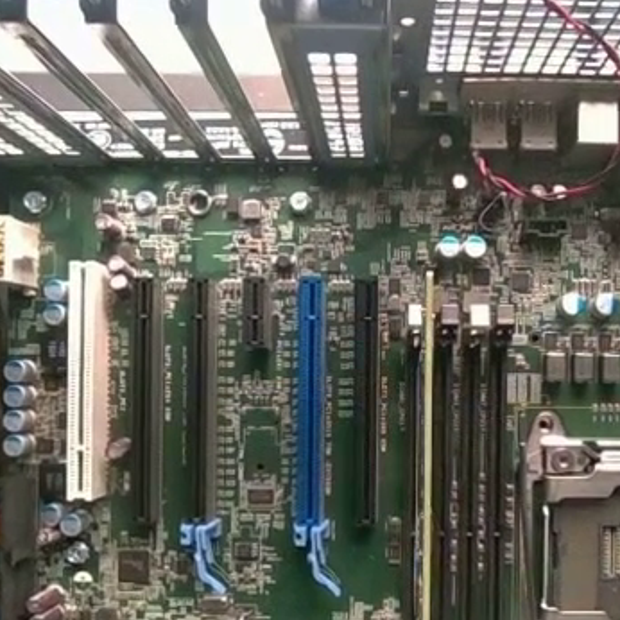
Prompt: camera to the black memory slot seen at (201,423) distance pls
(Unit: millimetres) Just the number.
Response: 259

